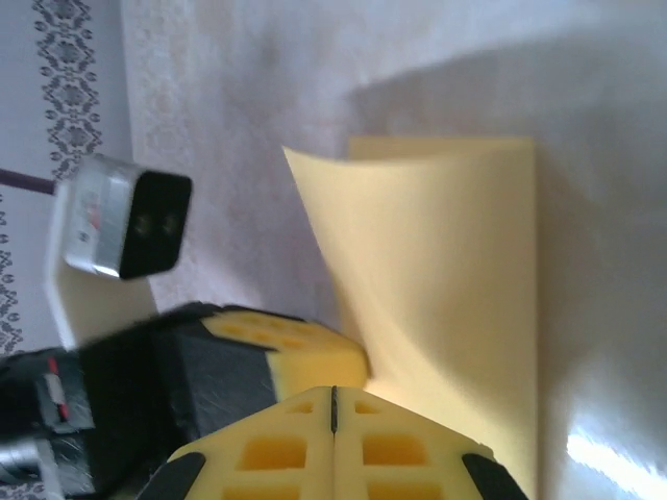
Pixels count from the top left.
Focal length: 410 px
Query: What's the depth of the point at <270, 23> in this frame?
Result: roughly 20.0 centimetres
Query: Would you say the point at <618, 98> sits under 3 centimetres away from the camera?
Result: no
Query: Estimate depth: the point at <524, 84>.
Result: roughly 9.7 centimetres
